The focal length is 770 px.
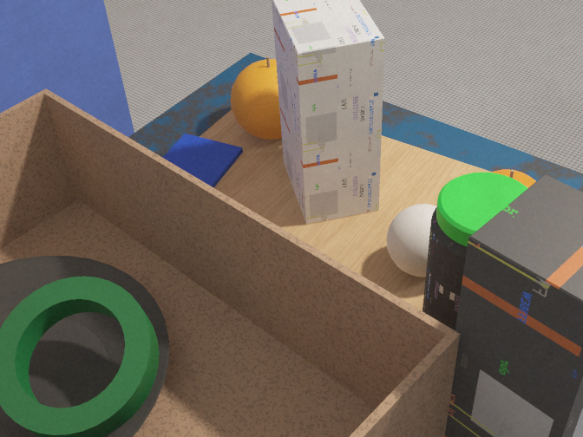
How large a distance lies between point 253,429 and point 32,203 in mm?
295

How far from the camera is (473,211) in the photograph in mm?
476

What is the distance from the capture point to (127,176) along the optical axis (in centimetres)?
60.4

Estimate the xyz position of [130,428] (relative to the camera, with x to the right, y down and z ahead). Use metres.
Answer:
(-0.105, 0.137, 0.500)

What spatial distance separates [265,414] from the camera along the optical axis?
53.0cm

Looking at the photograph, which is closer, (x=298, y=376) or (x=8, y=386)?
(x=8, y=386)

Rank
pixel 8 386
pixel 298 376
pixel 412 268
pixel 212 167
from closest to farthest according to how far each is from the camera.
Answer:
pixel 8 386 → pixel 298 376 → pixel 412 268 → pixel 212 167

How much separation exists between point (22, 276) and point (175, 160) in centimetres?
19.0

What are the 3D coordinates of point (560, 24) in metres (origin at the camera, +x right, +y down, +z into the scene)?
(0.920, -0.663, 2.692)

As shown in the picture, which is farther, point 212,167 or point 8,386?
point 212,167

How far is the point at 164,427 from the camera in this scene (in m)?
0.526

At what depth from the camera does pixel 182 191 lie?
0.552 metres

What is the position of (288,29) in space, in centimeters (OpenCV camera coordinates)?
(-0.2, -14.2, 57.9)

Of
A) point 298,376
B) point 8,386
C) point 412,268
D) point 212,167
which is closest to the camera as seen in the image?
point 8,386

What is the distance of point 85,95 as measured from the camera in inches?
42.30

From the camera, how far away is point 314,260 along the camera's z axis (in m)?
0.479

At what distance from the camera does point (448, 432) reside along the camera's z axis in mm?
495

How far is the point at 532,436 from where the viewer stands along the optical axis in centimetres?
43.1

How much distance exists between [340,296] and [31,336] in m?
0.221

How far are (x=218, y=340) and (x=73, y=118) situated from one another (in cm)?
21.3

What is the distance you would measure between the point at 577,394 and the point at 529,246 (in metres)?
0.078

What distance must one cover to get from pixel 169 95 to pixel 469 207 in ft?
6.982

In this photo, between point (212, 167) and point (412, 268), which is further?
point (212, 167)
